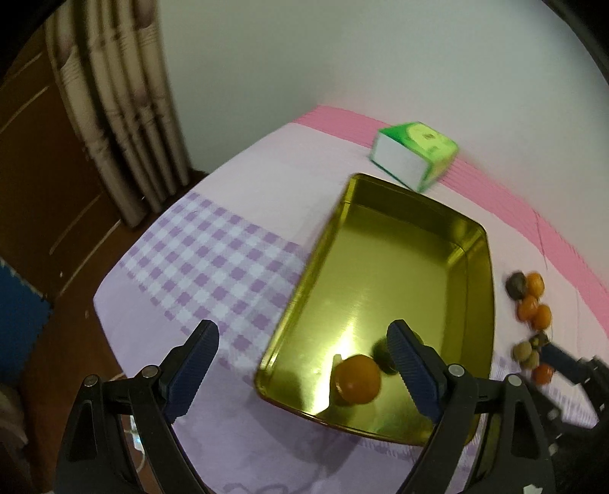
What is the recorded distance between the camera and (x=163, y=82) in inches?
23.15

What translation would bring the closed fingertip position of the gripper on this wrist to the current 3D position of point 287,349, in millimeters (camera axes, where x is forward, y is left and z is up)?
(54, 13, -41)

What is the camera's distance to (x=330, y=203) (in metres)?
0.281

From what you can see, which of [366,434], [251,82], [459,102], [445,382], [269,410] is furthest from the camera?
[251,82]

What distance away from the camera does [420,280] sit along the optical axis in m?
0.225

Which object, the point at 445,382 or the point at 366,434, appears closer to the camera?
the point at 445,382

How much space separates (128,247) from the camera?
33.22 inches

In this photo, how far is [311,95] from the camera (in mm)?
473

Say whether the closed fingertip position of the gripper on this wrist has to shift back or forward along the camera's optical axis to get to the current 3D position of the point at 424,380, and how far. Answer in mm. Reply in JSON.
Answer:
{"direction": "back", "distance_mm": 62}

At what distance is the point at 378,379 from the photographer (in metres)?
0.149

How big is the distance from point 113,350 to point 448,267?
0.380 meters

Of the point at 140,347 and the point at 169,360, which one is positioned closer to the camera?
the point at 169,360

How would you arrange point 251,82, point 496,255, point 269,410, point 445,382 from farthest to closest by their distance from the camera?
point 251,82 > point 496,255 > point 269,410 > point 445,382

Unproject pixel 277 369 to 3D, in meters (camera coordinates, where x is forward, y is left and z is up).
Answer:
(0.174, 0.021, -0.090)

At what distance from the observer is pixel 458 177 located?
348 mm

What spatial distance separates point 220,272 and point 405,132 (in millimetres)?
315

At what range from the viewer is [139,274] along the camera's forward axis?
214 millimetres

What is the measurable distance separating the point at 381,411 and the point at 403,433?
0.032 m

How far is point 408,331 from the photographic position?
9.4 cm

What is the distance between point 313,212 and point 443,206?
0.153 metres

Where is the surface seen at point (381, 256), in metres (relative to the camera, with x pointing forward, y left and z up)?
(0.239, -0.083, 0.002)

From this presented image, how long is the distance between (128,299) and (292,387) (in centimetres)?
19.1

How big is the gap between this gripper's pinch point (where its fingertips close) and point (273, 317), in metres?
0.076

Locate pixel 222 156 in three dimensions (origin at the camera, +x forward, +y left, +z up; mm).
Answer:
(824, 319, 402)

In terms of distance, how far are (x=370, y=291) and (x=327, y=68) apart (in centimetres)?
49.2

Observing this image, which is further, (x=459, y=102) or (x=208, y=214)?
(x=459, y=102)

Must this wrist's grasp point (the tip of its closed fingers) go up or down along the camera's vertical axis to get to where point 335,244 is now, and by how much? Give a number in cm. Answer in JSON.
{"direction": "up", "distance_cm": 5.0}
